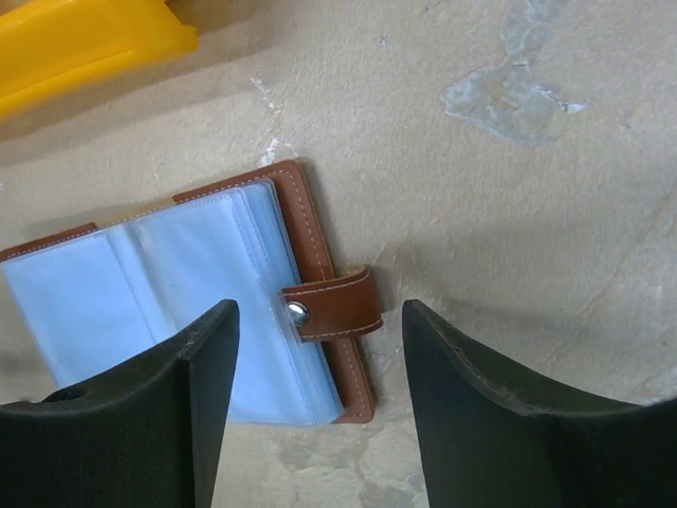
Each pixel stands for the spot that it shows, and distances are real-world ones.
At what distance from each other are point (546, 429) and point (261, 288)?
123 mm

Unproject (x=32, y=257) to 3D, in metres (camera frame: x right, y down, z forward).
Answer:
(-0.135, 0.002, 0.196)

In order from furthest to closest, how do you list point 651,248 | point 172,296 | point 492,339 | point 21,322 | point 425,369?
point 21,322
point 172,296
point 492,339
point 651,248
point 425,369

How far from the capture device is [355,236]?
0.536 feet

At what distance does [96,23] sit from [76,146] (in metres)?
0.084

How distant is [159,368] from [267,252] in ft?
0.258

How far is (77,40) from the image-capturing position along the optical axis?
0.134m

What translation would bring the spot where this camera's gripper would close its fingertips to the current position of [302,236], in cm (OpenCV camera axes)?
(-0.7, -2.4, 1.3)

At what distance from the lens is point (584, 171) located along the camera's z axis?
133mm

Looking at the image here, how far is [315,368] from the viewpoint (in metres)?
0.167

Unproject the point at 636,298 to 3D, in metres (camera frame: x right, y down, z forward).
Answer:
(0.089, 0.013, 0.138)

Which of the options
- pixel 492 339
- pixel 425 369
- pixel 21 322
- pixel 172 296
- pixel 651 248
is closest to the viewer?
pixel 425 369

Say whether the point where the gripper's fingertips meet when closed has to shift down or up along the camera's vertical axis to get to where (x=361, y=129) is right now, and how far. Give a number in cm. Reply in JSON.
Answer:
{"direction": "up", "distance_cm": 5.8}

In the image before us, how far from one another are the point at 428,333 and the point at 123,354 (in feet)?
0.508

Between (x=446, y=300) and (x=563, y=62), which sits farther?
(x=446, y=300)

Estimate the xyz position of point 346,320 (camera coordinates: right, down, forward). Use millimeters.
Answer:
(3, 23, 156)

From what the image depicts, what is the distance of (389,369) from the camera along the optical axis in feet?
0.573

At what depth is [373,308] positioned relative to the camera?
0.157m

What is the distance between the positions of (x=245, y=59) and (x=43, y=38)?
0.061 m

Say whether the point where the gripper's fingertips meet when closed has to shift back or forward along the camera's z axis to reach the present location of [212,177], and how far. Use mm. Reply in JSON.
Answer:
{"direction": "forward", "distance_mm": 28}

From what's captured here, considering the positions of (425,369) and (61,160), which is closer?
(425,369)

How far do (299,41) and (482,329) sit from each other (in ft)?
0.372

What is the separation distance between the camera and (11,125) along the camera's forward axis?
206mm

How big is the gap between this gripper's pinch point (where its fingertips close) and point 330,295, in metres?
0.008

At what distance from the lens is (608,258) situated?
13.7cm

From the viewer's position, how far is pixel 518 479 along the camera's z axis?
0.061m

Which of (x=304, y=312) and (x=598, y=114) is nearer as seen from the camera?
(x=598, y=114)
